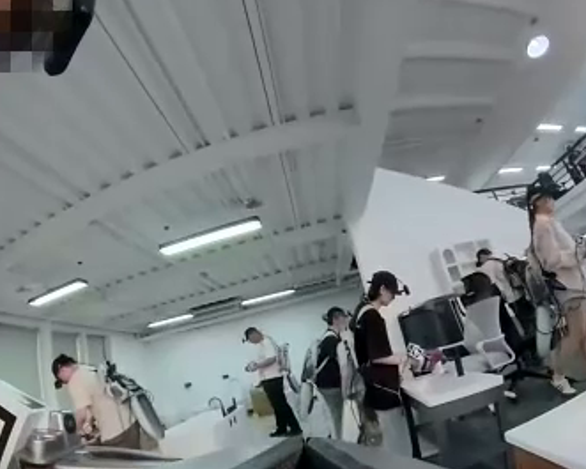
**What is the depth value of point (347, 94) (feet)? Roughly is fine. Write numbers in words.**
seven feet

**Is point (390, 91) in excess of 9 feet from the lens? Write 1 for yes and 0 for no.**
0

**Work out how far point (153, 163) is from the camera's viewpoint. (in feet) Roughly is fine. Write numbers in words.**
seven feet

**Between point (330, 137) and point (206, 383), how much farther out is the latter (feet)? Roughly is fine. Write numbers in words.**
six feet

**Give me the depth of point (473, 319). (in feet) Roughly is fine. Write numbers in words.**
seven feet

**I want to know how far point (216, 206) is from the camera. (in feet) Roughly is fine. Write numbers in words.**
ten feet

